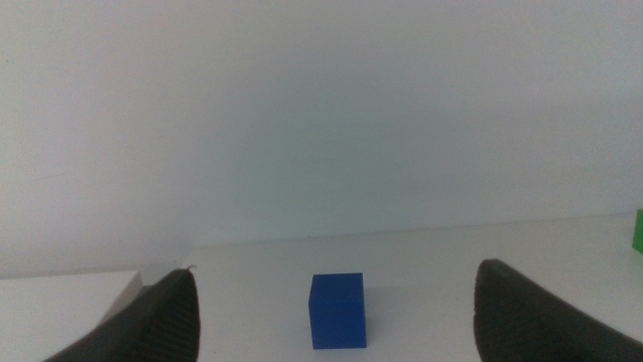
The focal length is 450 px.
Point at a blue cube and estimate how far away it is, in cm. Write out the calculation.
Position in the image: (337, 311)
Edge pixels: (308, 312), (364, 310)
Span in pixels = √((364 - 308)² + (312 - 310)²) = 56 px
True span ≈ 5.0 cm
Depth = focal length × true span / span in pixels = 450 × 5.0 / 56 = 40.2 cm
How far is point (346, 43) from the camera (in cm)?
57.4
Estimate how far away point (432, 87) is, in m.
0.592
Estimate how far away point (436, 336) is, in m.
0.439
